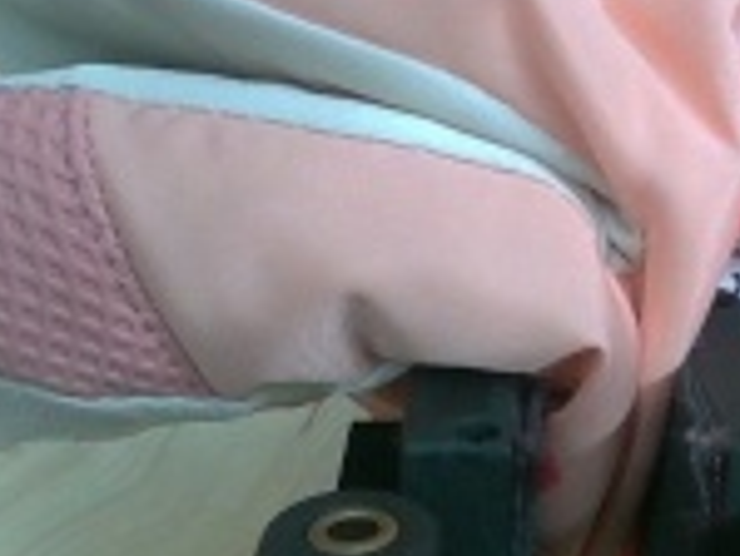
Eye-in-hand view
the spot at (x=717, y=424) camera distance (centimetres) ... 7.8
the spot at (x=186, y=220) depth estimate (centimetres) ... 7.9
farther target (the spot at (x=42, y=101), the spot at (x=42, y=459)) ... spot at (x=42, y=459)
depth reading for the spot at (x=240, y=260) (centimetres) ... 7.9
